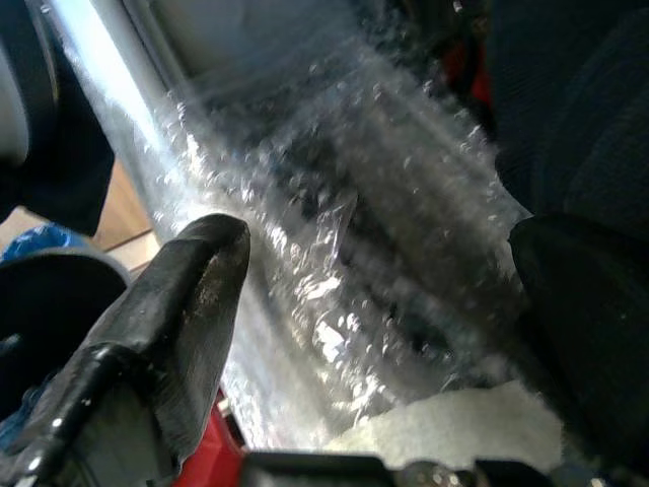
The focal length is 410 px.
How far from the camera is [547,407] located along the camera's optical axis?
0.084 m

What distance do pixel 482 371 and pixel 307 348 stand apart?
4.0 centimetres

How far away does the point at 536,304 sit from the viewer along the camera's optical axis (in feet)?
0.299

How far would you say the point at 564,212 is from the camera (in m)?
0.098

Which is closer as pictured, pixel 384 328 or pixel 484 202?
pixel 384 328

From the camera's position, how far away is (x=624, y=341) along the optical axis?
0.222ft

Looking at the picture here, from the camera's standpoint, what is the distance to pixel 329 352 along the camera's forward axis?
9.6 cm

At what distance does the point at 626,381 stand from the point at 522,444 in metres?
0.023

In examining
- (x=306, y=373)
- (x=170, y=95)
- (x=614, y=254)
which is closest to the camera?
(x=614, y=254)

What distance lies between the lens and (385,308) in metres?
0.097

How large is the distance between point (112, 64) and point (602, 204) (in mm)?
150

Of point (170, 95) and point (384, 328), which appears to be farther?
point (170, 95)

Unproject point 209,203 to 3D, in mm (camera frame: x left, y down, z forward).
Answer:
(34, -10, 119)

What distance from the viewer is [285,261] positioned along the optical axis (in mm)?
106

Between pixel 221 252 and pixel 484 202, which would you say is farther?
pixel 484 202

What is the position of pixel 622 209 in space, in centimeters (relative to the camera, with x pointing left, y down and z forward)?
(-6.0, -0.6, 8.3)

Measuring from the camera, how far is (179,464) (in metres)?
0.069

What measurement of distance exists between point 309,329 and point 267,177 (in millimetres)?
48

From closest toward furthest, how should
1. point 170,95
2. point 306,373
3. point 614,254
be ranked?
point 614,254 < point 306,373 < point 170,95

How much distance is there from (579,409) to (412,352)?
0.034 m

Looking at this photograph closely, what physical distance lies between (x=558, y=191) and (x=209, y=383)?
94mm

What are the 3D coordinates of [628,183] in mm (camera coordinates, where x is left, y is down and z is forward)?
(-60, -11, 82)

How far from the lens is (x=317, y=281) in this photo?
10.2cm
